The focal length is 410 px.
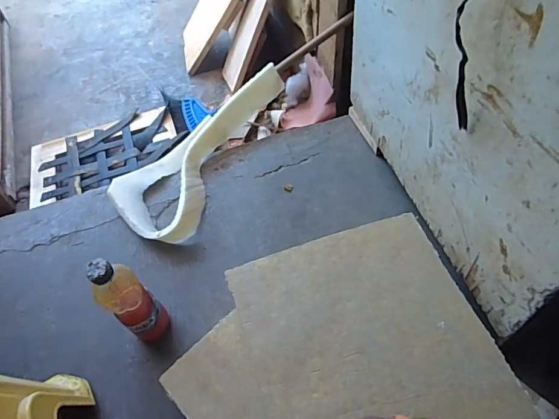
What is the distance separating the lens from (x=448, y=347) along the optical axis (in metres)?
0.54

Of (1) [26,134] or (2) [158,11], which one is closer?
(1) [26,134]

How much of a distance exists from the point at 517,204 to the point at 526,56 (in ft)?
0.56

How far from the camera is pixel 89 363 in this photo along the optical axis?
0.68 metres

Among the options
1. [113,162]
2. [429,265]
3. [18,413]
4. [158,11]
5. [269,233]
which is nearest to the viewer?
[18,413]

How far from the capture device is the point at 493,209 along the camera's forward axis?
53.8 cm

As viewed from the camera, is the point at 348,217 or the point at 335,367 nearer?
the point at 335,367

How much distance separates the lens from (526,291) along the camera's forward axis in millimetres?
521

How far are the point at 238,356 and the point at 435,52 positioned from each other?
51.3 cm

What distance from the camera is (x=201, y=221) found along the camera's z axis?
0.82 meters

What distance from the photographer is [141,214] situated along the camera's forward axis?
82.7cm

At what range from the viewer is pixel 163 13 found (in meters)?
1.50

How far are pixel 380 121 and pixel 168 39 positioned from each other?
36.91 inches

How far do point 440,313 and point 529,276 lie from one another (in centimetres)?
12.3

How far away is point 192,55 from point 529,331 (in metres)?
1.16

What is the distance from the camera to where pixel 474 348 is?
0.54m

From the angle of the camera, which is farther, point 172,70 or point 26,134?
point 172,70

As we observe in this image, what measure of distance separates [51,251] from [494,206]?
0.79 meters

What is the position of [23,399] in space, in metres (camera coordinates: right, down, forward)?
(-0.313, 0.232, 0.499)

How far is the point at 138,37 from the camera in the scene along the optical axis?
144.1 centimetres

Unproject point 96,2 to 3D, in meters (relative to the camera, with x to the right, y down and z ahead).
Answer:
(-0.722, -0.820, 1.614)

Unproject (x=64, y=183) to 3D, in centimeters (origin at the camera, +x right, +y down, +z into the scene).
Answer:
(-54.7, -6.5, 103.7)

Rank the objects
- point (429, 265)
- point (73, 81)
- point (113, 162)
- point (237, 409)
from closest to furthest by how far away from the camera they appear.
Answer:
1. point (237, 409)
2. point (429, 265)
3. point (113, 162)
4. point (73, 81)
